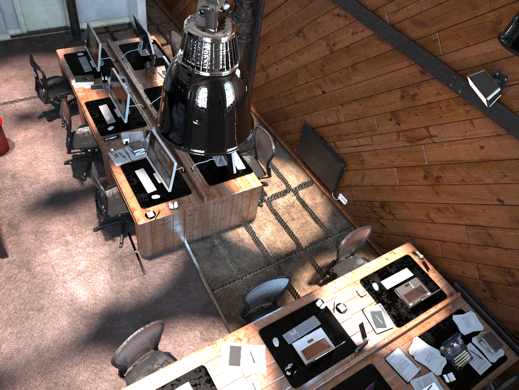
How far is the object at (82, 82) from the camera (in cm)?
712.0
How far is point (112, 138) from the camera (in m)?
6.345
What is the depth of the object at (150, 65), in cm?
743.9
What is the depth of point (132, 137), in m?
6.447
